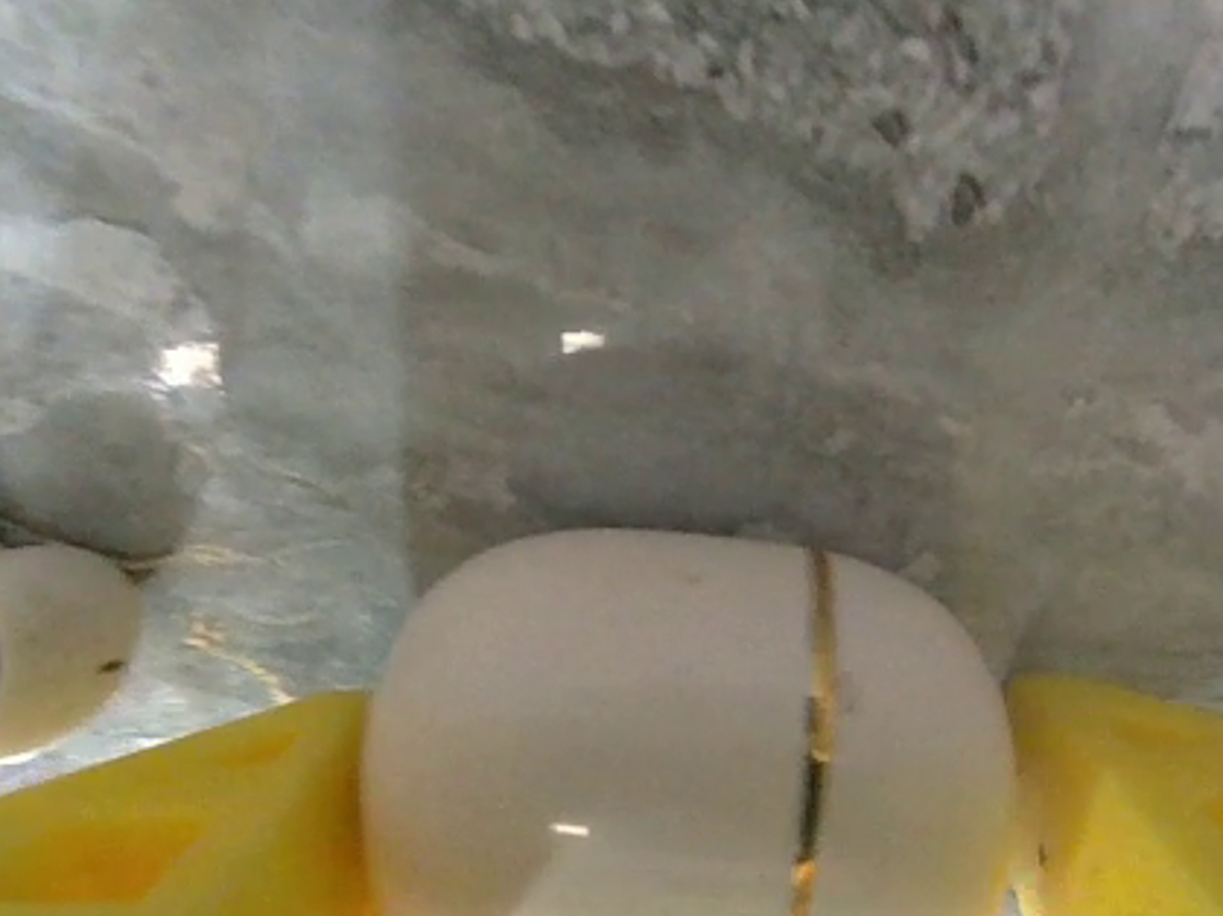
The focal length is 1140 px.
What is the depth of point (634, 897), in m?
0.065
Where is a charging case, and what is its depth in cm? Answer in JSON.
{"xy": [681, 771], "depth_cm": 6.5}
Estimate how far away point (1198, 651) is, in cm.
8.8
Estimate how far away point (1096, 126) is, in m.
0.067
